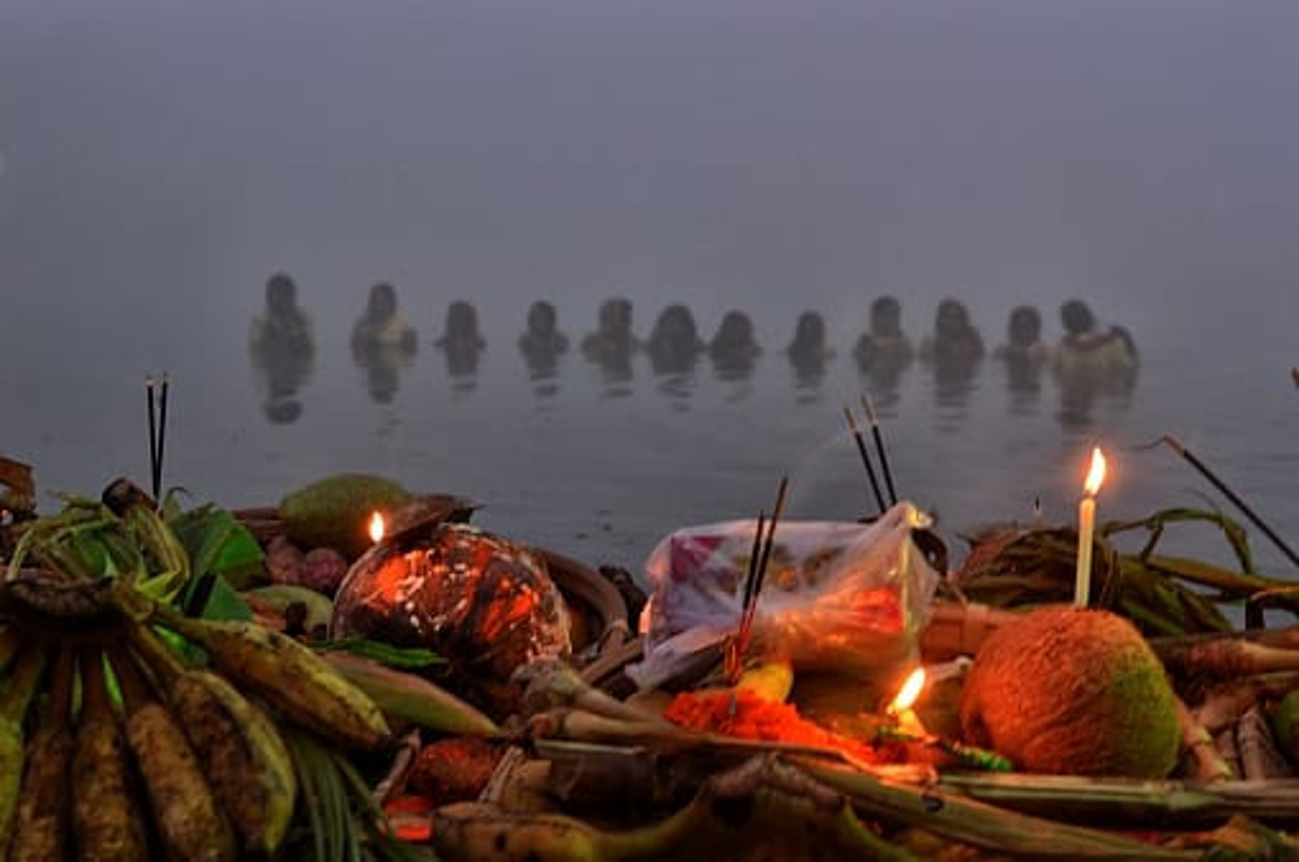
The wooden stick seen at (761, 572) — depth?

Roughly 4 feet from the viewpoint.

What distance separates the green banana seen at (287, 677) from the camera?

Roughly 4 feet.

is point (195, 735) behind the transparent plastic wrapper seen at (797, 598) depth-wise

no

Based on this photo, what's the distance between the green banana seen at (287, 677) and the wooden stick seen at (761, 572)?

Around 1 foot.

Of point (1185, 582) and the coconut seen at (1073, 697), which one is farther from the camera?

That would be point (1185, 582).

What is the distance between the coconut seen at (1073, 697) and point (460, 575), measured point to point?

I'd say 2 feet.

How distant is point (215, 723) from the lit candle seen at (1088, 529)?

Just about 2 feet.

